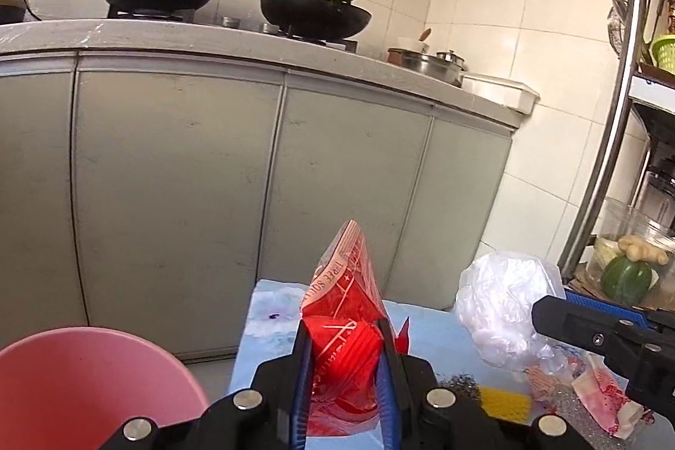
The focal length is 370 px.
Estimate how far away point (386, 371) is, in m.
0.091
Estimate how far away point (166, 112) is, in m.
0.569
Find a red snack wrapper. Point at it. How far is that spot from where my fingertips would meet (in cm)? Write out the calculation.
Where the fingertips would meet: pixel (344, 333), depth ≈ 13.1 cm
Red snack wrapper: pixel (342, 303), depth ≈ 12.6 cm
Forward = object depth - fingertip depth = 12.6 - 13.1 = -0.5 cm
Right of the fingertips ≈ -0.1 cm
Down from the fingertips ≈ -1.2 cm
Straight-line distance = √(forward² + right² + down²) = √((-0.5)² + (-0.1)² + (-1.2)²) = 1.3 cm
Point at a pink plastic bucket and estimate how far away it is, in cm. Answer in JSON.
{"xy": [50, 397], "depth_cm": 24.2}
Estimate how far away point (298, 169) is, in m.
0.761
